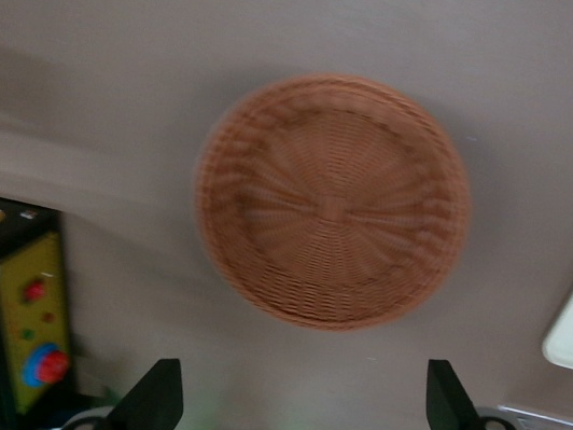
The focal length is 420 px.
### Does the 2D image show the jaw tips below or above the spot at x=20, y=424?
Above

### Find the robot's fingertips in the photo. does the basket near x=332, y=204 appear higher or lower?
Higher

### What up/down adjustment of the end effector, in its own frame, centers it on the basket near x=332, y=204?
Up: 3.0 centimeters

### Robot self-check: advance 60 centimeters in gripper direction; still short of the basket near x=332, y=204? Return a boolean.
False

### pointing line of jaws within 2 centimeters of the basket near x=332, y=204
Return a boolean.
False

